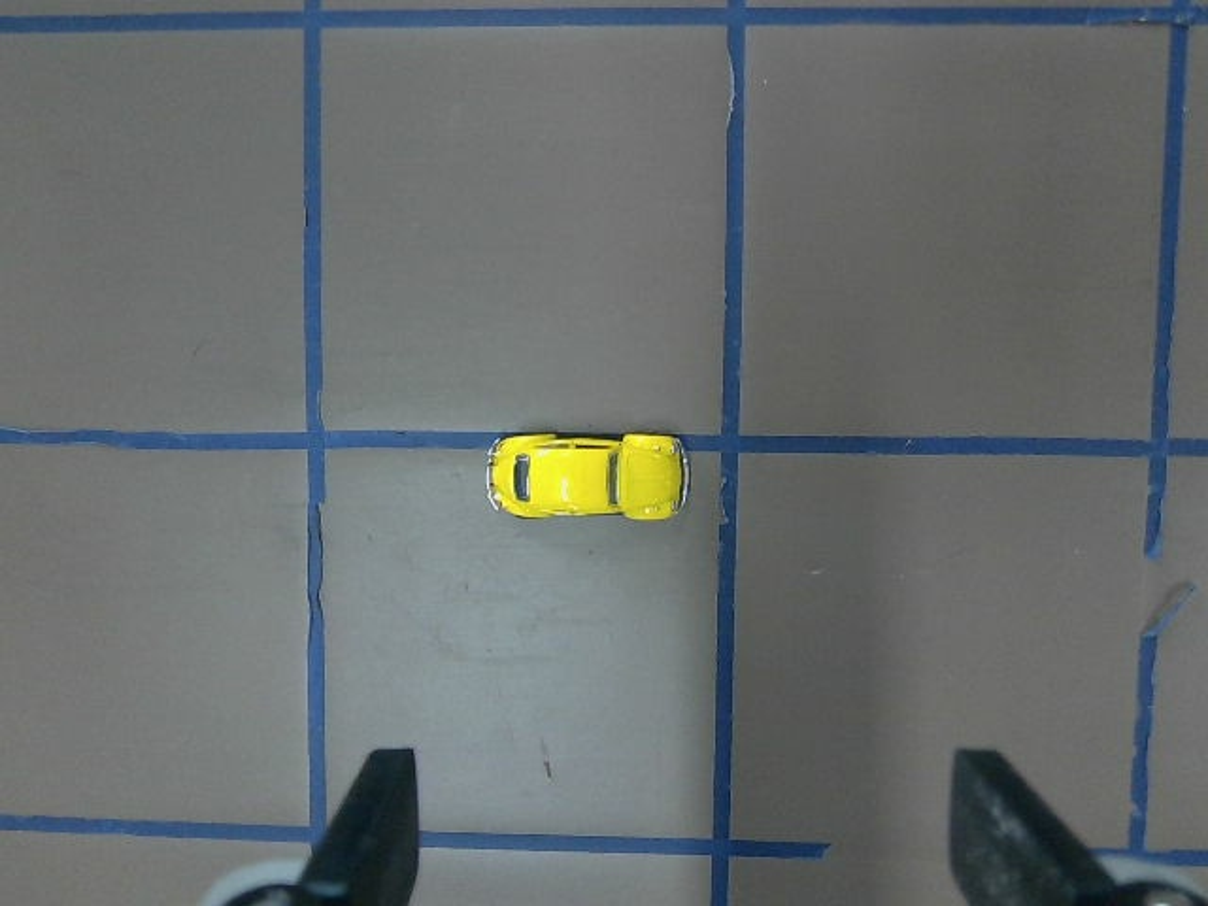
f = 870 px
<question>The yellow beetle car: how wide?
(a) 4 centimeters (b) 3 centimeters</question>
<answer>a</answer>
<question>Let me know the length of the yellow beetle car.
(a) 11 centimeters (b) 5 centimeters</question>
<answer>a</answer>
